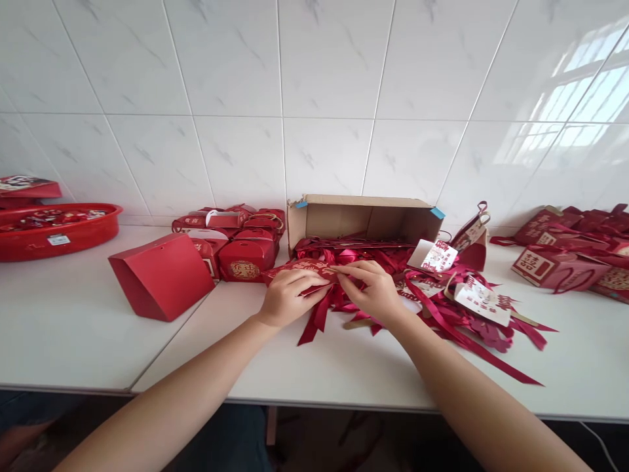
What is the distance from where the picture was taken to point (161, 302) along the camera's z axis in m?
0.322

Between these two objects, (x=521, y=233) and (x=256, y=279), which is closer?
(x=256, y=279)

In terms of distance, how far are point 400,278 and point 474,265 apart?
227 mm

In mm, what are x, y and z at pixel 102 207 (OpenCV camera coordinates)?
(-687, -121, 673)

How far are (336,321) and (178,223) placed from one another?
1.774 ft

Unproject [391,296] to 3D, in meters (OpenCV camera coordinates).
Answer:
(0.101, 0.106, 0.274)

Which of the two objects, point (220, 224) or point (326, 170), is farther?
point (326, 170)

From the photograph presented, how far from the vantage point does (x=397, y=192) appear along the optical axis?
0.678 meters

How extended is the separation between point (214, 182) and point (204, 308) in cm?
53.2

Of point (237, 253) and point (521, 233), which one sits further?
point (521, 233)

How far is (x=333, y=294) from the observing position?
1.301 ft

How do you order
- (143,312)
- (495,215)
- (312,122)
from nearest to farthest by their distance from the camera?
(143,312), (312,122), (495,215)

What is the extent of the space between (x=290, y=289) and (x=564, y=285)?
0.614 meters

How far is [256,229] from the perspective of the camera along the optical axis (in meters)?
0.519

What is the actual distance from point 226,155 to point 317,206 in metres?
0.353

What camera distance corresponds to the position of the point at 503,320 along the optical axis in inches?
13.89

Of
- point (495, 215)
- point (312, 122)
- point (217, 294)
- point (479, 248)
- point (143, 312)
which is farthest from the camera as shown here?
point (495, 215)

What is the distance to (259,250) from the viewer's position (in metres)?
0.419

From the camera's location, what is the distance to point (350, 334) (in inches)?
13.04

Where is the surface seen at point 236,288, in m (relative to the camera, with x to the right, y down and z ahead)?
(-0.164, 0.147, 0.437)

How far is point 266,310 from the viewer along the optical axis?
0.284 meters

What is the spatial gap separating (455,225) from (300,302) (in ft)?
2.376

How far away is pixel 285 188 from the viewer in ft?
2.260
